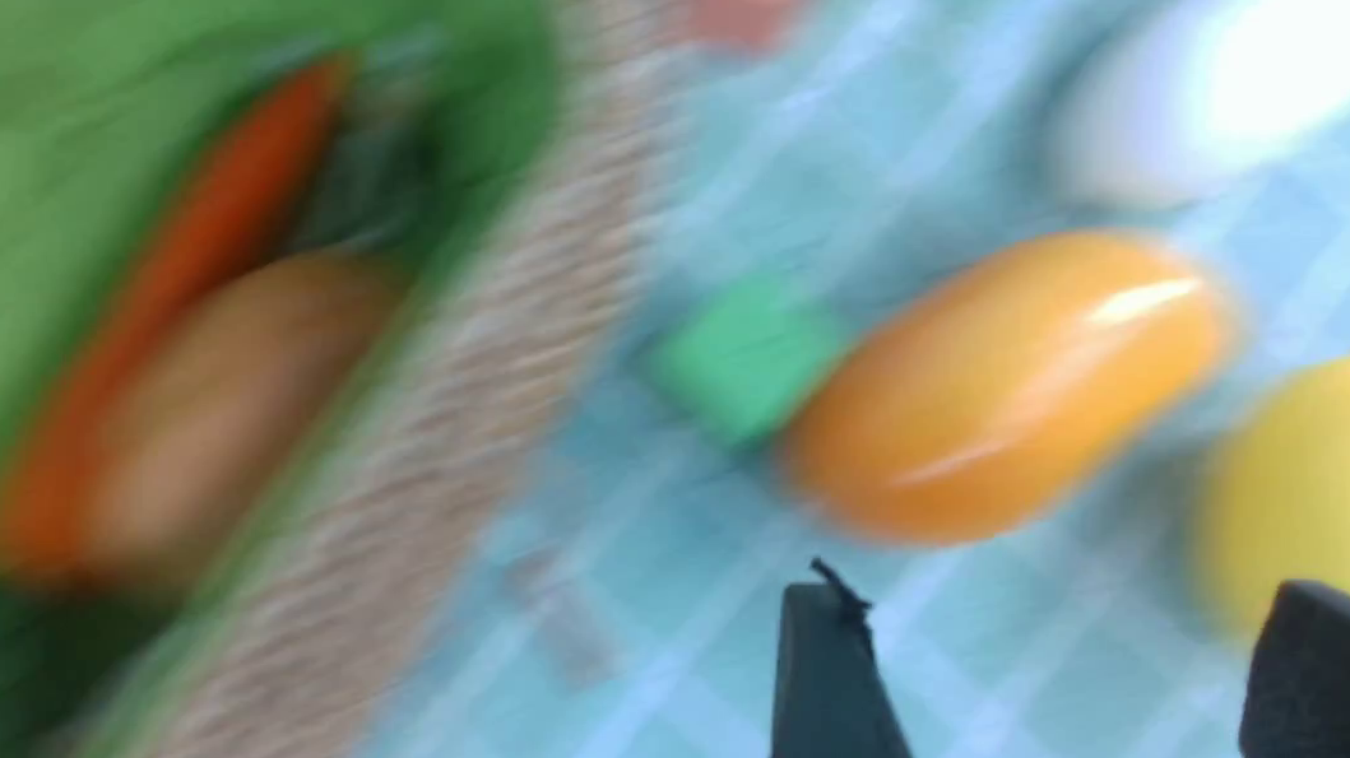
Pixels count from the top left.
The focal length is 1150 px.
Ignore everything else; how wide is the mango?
5.9 centimeters.
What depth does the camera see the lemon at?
28.1 centimeters.
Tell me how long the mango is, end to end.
10.7 centimeters.
